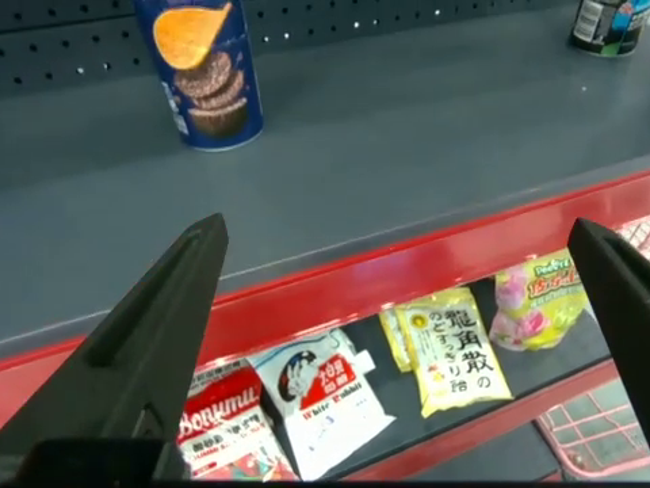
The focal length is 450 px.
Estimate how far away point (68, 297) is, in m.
0.241
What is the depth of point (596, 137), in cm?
33.9
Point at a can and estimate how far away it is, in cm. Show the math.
Location: (195, 31)
Opposite edges: (160, 78), (251, 61)
Apparent size = √((251 - 160)² + (78 - 61)²) = 93 px
Real size ≈ 6.2 cm
Distance from the camera = focal length · real size / apparent size = 450 · 6.2 / 93 = 30.0 cm
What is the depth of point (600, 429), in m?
1.018
